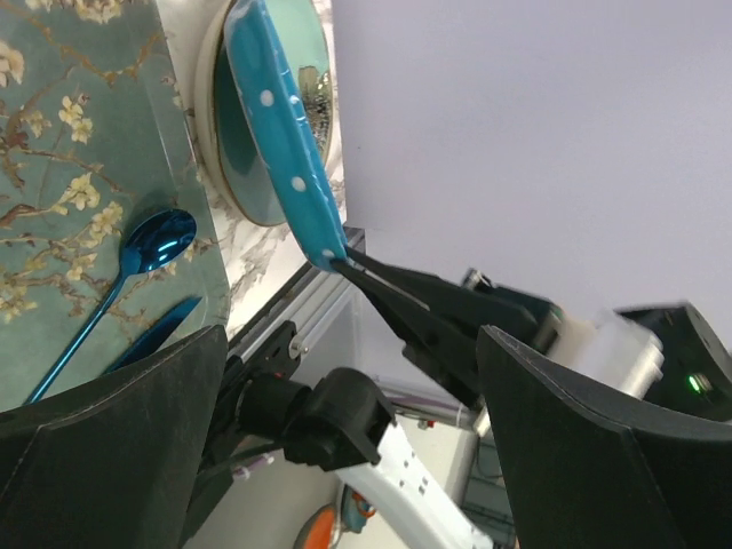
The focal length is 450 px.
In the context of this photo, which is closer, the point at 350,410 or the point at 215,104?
the point at 215,104

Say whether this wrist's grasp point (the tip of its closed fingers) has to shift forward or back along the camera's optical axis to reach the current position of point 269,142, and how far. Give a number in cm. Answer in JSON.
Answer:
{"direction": "forward", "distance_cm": 8.8}

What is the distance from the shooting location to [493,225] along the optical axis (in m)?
0.592

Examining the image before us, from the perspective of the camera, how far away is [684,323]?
249 millimetres

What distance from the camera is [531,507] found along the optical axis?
0.102m

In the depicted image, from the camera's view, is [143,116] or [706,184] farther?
[706,184]

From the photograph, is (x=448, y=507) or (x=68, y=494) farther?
(x=448, y=507)

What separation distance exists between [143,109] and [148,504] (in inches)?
10.32

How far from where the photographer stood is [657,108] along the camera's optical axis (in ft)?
1.504

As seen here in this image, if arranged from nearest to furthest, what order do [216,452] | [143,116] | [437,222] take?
[143,116] → [216,452] → [437,222]

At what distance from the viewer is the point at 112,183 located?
27.3cm

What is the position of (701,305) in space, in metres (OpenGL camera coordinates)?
(0.411, -0.032, -0.547)

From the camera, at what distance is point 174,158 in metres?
0.312

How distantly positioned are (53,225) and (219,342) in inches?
6.51

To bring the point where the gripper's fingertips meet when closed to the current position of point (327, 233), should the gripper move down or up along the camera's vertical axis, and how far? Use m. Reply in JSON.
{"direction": "up", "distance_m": 0.045}

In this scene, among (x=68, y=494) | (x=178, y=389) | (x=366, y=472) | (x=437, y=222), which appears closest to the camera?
(x=68, y=494)

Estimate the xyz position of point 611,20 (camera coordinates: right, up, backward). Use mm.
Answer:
(238, 256, -435)

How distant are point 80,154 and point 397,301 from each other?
0.652 feet

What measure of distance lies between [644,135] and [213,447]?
543mm

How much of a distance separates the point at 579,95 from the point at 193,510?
57.5 cm

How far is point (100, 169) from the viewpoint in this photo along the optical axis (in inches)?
10.38

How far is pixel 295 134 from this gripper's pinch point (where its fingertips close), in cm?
13.1

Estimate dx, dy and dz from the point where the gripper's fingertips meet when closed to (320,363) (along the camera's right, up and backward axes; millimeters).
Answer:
(-63, -100, -491)

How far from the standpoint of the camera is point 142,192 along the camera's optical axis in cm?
29.6

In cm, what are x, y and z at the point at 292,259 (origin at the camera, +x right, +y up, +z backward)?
(-8.8, 2.4, -51.2)

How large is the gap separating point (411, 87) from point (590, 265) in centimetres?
31.8

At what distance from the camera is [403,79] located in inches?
21.10
